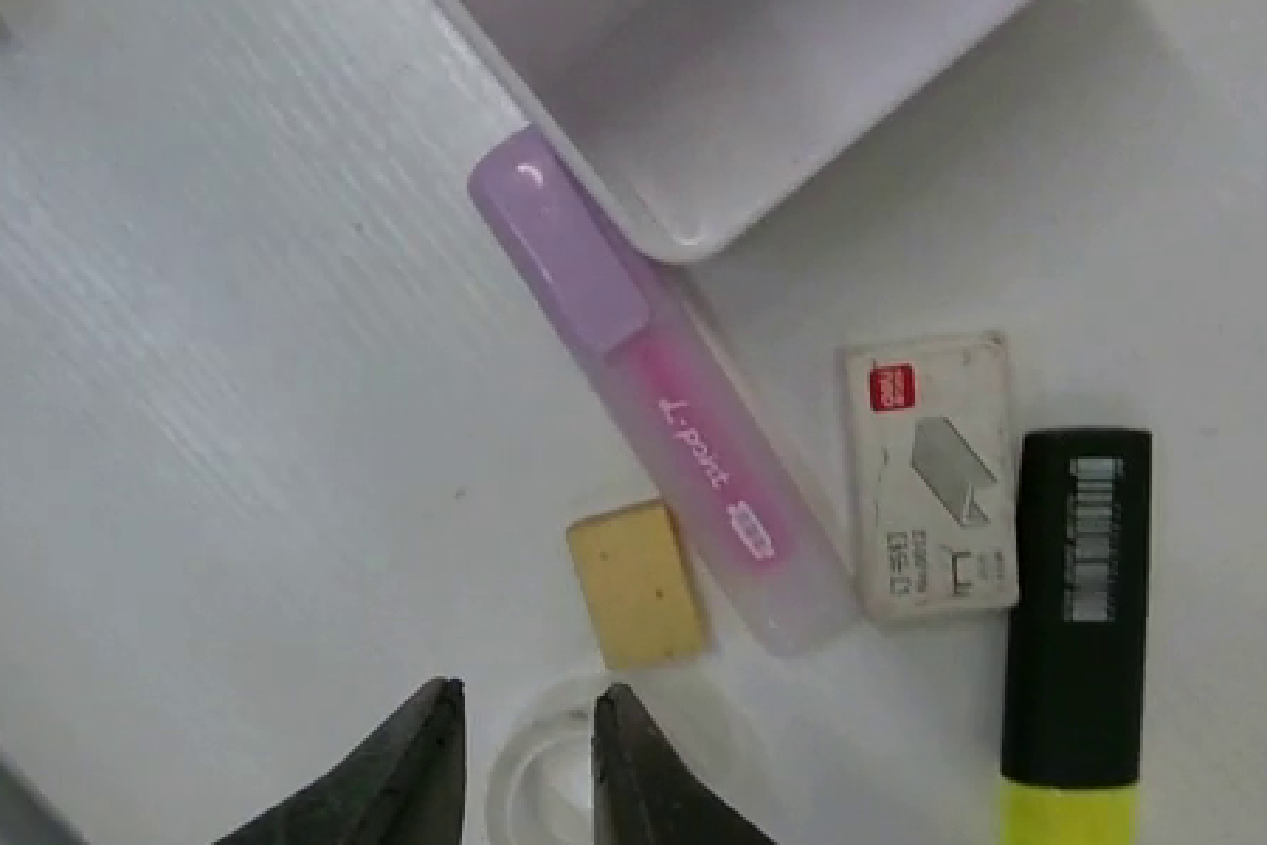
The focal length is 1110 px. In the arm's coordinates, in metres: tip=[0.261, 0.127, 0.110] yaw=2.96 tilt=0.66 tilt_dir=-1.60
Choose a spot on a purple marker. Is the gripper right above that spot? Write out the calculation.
Purple marker: pixel (657, 418)
Spot straight below the gripper: (592, 565)
Offset right in the picture ≈ 0.013 m
Offset up in the picture ≈ 0.031 m
Picture right, in the arm's axes = (cos(yaw), sin(yaw)) = (cos(2.96), sin(2.96)) = (-0.984, 0.181)
Picture up, in the arm's axes = (-sin(yaw), cos(yaw)) = (-0.181, -0.984)
Move = offset right × picture right + offset up × picture up = 0.013 × (-0.984, 0.181) + 0.031 × (-0.181, -0.984) = (-0.018, -0.028) m
Target = tip + move = (0.261, 0.127) + (-0.018, -0.028) = (0.243, 0.099) m
Distance to move = √((-0.018)² + (-0.028)²) = 0.033 m
Lined up (within 0.02 m)? 0.033 ≥ 0.02, so no
